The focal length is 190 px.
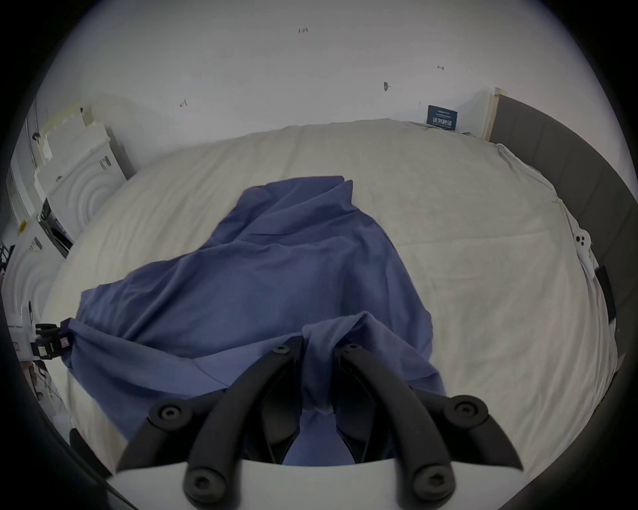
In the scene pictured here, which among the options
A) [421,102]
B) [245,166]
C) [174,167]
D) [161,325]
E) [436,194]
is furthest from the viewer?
[421,102]

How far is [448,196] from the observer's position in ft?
0.927

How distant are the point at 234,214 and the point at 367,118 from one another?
810 mm

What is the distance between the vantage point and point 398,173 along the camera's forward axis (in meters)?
0.334

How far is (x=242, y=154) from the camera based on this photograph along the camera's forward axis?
0.476 meters

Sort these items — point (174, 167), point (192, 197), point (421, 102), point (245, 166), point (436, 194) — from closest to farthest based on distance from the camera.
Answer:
point (436, 194) → point (192, 197) → point (245, 166) → point (174, 167) → point (421, 102)

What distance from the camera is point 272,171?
14.52 inches

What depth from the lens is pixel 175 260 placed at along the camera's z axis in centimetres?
22.2

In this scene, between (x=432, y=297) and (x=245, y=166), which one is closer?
(x=432, y=297)

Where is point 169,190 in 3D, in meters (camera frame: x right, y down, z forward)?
(-0.415, -0.181, 0.397)

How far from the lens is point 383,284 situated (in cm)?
18.3

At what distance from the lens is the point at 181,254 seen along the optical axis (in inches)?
9.38

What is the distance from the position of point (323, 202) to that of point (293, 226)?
51 mm

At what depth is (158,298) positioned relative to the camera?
17.5cm

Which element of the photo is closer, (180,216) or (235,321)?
(235,321)

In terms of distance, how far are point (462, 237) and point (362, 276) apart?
0.172 m

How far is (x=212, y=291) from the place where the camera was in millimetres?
193

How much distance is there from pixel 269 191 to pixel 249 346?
8.75 inches

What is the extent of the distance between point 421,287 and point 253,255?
19.5 centimetres

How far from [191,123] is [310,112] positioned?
0.628 metres

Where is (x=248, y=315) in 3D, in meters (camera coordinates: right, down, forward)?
(-0.072, 0.061, 0.177)

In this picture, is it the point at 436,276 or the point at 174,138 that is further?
the point at 174,138

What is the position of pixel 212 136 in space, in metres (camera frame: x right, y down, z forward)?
(-0.551, -0.616, 0.753)
